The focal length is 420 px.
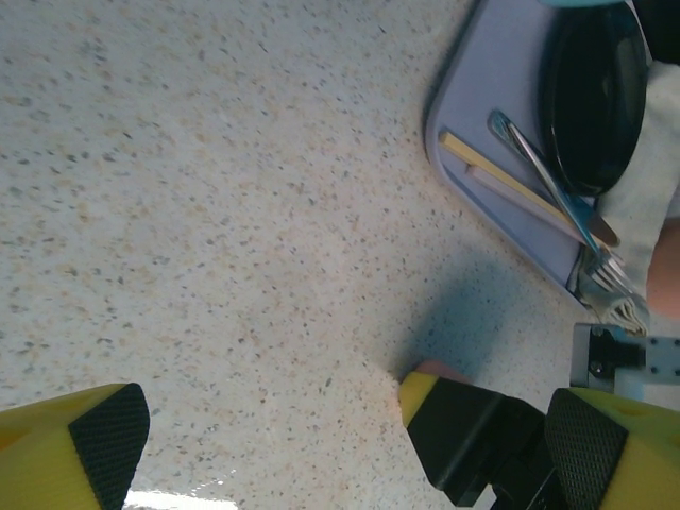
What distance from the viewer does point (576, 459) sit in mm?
82

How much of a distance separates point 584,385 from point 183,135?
0.760 ft

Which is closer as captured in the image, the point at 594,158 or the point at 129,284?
the point at 129,284

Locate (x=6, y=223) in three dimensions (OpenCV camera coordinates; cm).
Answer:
(-11.9, -1.1, 14.7)

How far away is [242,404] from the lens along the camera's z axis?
213 millimetres

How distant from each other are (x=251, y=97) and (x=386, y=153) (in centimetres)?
8.4

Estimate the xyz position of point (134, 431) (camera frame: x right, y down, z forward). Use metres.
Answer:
(-0.044, 0.038, 0.088)

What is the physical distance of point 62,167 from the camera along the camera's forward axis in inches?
6.02

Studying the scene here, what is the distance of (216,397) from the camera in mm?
204

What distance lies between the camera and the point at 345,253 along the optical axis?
23.4cm

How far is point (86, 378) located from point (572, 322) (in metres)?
0.407

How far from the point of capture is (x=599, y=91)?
333 millimetres

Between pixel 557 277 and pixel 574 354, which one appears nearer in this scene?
pixel 574 354

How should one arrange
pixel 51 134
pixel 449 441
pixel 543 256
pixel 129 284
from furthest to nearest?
pixel 543 256 > pixel 449 441 > pixel 129 284 > pixel 51 134

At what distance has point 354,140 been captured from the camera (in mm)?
224

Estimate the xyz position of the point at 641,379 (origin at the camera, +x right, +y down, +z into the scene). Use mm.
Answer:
(152, 63, 206)

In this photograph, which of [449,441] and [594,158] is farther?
[594,158]

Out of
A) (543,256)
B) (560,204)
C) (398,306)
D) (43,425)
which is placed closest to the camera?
(43,425)

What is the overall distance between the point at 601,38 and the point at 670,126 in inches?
5.59

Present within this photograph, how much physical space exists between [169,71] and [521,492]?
24.2 cm

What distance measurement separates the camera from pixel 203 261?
0.620 feet

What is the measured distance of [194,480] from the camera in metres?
0.205

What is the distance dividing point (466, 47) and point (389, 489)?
0.296m
